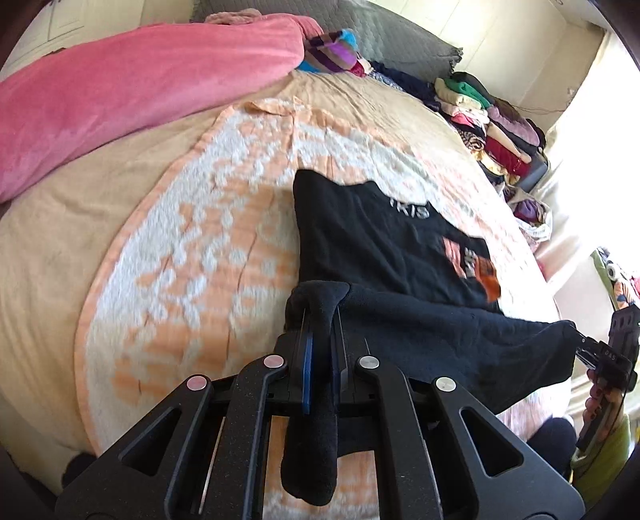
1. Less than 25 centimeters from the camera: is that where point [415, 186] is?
no
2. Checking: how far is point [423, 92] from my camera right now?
142.3 centimeters
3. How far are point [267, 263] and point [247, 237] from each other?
3.9 centimeters
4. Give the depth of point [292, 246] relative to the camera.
28.0 centimeters
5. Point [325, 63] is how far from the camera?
87.1 centimeters
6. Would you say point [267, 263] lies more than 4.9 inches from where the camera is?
yes
